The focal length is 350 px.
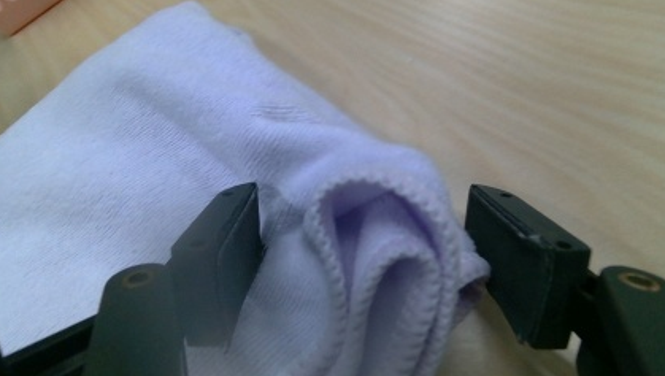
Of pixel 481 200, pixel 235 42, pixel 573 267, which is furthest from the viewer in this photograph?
pixel 235 42

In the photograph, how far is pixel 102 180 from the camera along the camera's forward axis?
0.469 ft

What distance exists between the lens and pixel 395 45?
15.7 cm

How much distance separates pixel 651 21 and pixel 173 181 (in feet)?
0.626

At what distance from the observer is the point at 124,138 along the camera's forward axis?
15.7 centimetres

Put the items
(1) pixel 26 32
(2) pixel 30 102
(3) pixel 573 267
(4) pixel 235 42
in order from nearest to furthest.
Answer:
(3) pixel 573 267
(4) pixel 235 42
(2) pixel 30 102
(1) pixel 26 32

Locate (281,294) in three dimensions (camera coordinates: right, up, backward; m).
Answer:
(-0.014, -0.028, -0.092)

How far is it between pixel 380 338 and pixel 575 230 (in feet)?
0.223

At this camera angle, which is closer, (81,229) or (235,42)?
(81,229)

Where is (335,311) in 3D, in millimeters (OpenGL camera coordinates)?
(1, -29, -81)

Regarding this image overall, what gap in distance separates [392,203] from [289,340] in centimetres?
4.4

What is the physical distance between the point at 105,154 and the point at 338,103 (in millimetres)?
108

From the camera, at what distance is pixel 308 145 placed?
10.3 centimetres

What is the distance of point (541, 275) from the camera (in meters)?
0.066

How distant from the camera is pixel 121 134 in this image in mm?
159

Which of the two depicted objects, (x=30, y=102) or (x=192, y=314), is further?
(x=30, y=102)

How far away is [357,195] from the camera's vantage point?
0.274ft

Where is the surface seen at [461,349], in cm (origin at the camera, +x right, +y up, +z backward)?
(3.7, -4.6, -9.8)

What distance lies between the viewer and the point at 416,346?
7.7cm

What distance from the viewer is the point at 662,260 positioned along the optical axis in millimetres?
92

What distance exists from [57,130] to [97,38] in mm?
104

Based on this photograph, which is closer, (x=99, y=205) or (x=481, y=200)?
(x=481, y=200)

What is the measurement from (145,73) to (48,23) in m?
0.202
